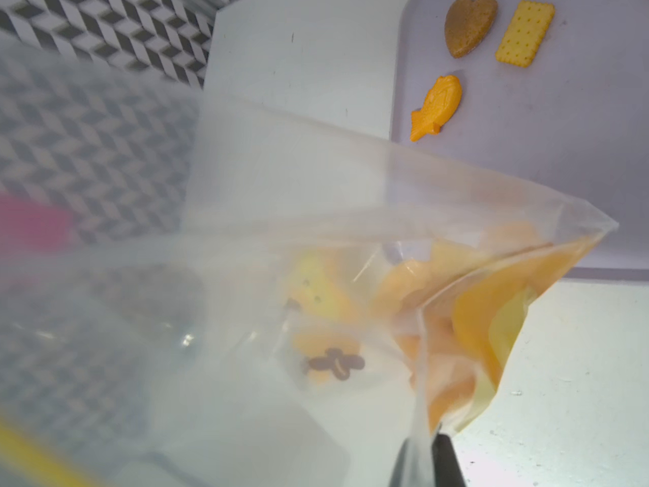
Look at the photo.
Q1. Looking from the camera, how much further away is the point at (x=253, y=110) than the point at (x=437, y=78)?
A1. ~18.5 cm

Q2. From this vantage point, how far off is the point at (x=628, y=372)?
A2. ~18.1 cm

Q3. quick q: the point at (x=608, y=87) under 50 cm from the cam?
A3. yes

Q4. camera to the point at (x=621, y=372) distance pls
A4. ~18.3 cm

